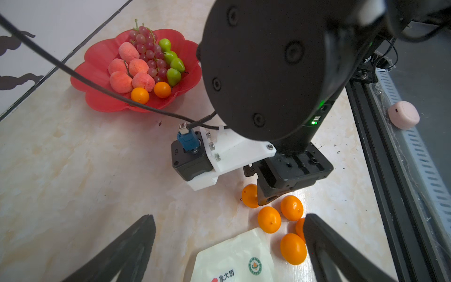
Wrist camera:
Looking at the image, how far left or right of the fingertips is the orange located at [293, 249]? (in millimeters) 86 mm right.
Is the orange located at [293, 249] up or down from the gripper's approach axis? Down.
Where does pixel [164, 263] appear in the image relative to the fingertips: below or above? Below.
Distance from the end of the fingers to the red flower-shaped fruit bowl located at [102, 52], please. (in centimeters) 43.8 cm.
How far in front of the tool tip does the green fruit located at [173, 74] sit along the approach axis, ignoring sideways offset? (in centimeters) 30.5 cm.
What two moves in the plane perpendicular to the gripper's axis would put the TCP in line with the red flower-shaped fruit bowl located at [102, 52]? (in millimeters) 275 mm left / 82 mm up.
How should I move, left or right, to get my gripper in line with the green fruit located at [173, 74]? Left.
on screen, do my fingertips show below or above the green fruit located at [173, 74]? Below.
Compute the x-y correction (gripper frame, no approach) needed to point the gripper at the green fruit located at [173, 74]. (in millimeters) 117 mm left / 40 mm up.
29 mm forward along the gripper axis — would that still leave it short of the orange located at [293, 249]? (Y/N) Y.
